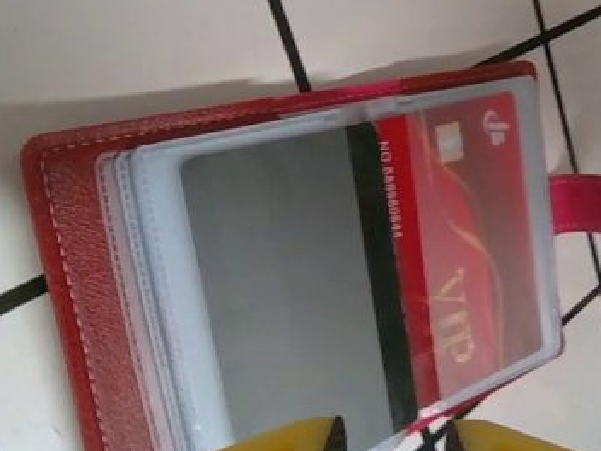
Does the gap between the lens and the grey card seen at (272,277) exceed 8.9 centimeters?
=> yes
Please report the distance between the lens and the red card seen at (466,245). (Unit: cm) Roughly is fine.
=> 20 centimeters from the camera.
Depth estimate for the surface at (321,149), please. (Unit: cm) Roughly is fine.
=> I'd say 17 centimeters.
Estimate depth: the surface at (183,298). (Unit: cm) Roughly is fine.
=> That's 15 centimeters.
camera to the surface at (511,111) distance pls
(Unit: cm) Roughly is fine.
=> Its depth is about 20 centimeters.
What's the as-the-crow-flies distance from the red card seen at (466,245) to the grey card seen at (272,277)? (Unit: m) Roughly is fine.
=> Somewhere around 0.06 meters.
